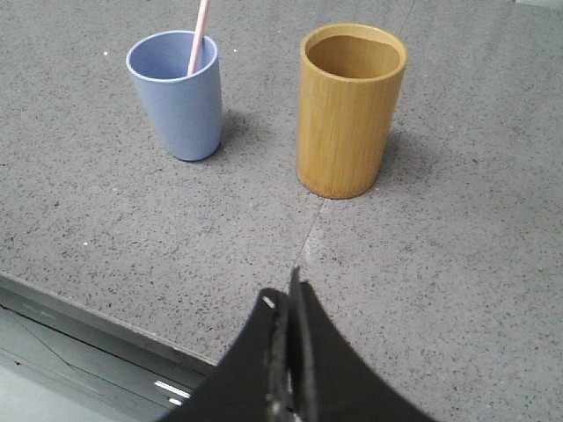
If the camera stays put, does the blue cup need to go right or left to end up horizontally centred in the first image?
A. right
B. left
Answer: A. right
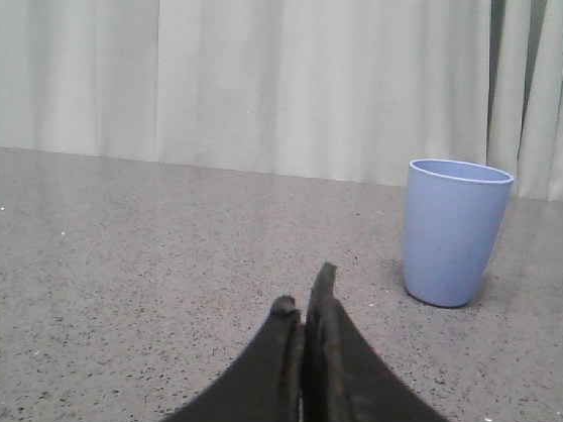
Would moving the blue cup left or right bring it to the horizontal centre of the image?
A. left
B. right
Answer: A. left
